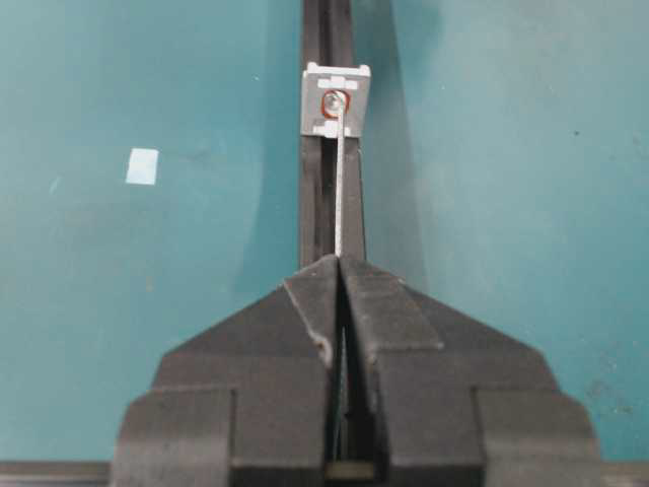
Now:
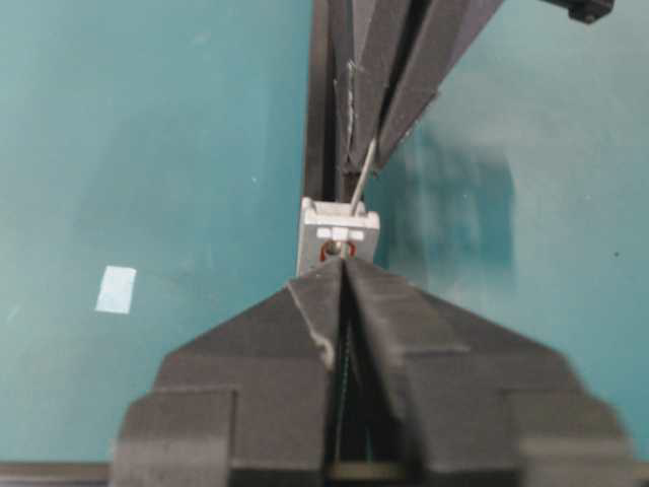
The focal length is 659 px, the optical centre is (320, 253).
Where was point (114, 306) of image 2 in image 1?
[141, 179]
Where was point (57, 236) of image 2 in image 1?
[86, 127]
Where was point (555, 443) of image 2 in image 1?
on the gripper
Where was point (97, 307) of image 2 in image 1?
[127, 180]
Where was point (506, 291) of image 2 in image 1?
[478, 157]
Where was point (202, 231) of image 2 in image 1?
[212, 119]
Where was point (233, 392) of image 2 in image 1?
on the gripper
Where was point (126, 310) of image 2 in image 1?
[152, 182]
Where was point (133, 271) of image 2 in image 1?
[156, 152]
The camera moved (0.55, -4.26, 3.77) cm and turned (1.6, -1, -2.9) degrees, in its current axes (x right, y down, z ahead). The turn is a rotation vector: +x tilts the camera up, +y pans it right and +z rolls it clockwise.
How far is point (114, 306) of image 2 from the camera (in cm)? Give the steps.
In image 1: (141, 179)
Lens distortion: small
Corrected for the turn = (141, 179) rotated by (-1.6, 1, 2.9) degrees = (157, 189)
Disparity in y = 189 − 306 = -117 px
Pixels from centre = 189 − 253 = -64 px
Depth = (focal length × move down − pixels from centre × move ahead) ÷ disparity = (659 × (-4.26) − (-64) × 3.77) ÷ (-117) = (-2807.34 − (-241.28)) ÷ (-117) = -2566.06 ÷ (-117) = 21.9 cm
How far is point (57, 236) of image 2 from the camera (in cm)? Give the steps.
In image 1: (86, 127)
Lens distortion: small
Corrected for the turn = (86, 127) rotated by (-1.6, 1, 2.9) degrees = (106, 135)
Disparity in y = 135 − 236 = -101 px
Pixels from centre = 135 − 253 = -118 px
Depth = (focal length × move down − pixels from centre × move ahead) ÷ disparity = (659 × (-4.26) − (-118) × 3.77) ÷ (-101) = (-2807.34 − (-444.86)) ÷ (-101) = -2362.48 ÷ (-101) = 23.4 cm
